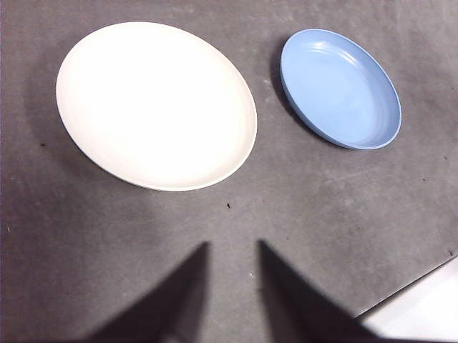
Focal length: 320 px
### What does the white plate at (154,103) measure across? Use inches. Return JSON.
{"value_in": 7.9}

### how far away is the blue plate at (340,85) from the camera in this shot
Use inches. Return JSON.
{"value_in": 19.3}

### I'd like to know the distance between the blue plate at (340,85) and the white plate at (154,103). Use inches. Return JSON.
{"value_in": 11.3}

